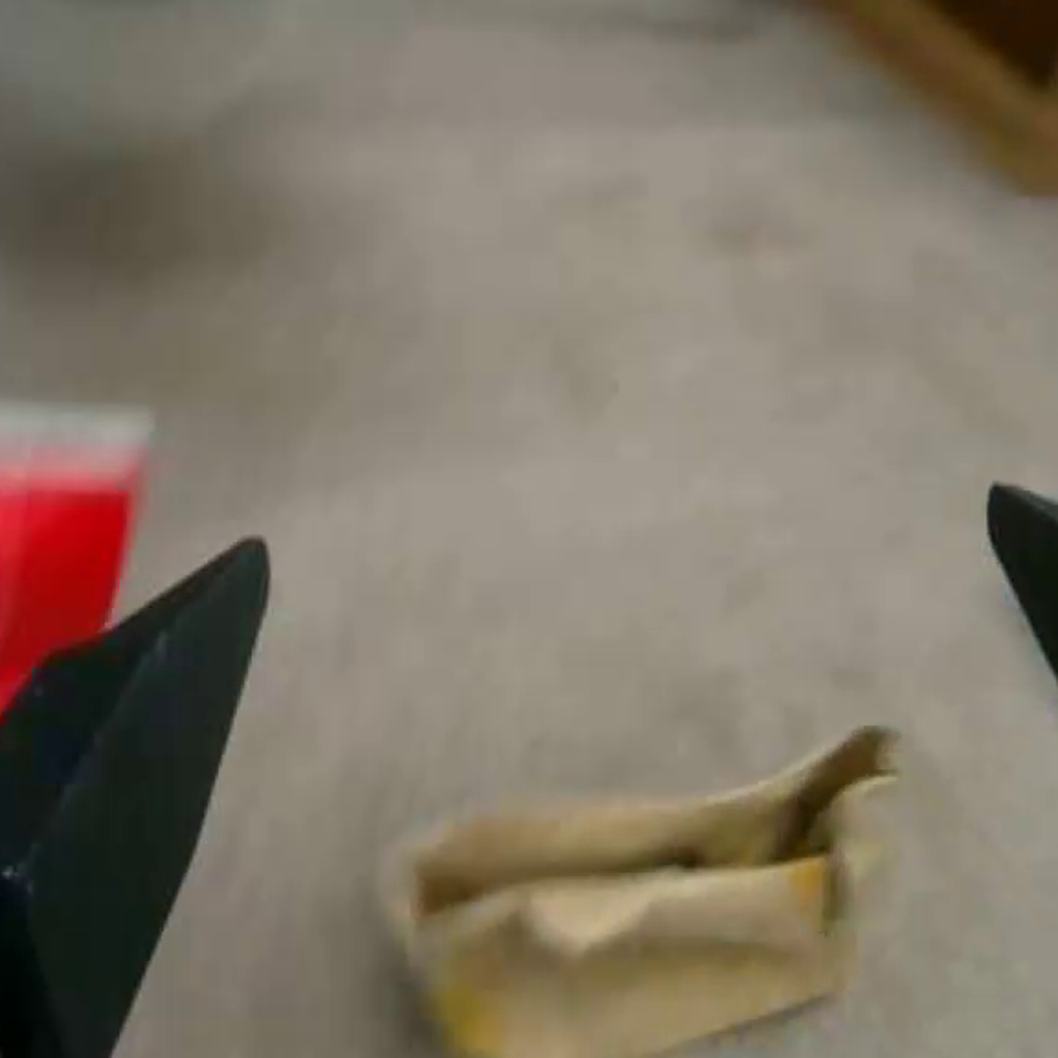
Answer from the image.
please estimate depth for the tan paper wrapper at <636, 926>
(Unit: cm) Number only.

28.9

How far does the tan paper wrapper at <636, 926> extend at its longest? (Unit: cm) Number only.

16.0

